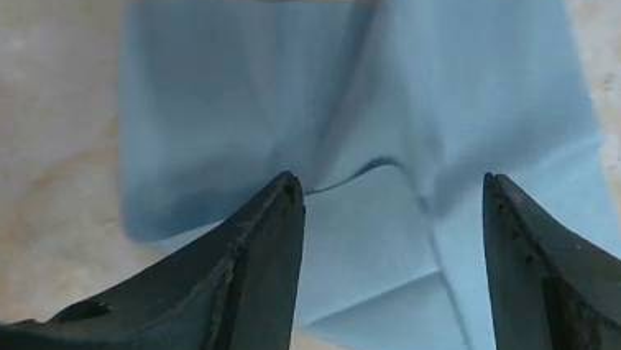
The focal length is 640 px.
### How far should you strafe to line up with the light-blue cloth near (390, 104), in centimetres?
Left by 0.1 centimetres.

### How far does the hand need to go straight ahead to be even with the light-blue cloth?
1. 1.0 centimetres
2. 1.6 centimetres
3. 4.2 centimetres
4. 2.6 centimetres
4

